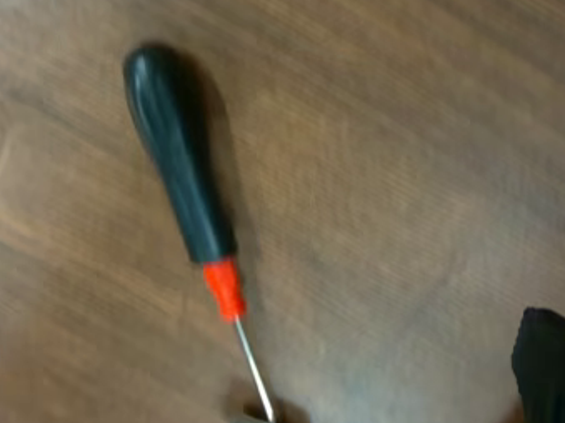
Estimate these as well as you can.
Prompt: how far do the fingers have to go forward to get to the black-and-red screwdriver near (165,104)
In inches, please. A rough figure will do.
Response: 3 inches

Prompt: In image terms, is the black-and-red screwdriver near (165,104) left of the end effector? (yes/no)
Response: yes

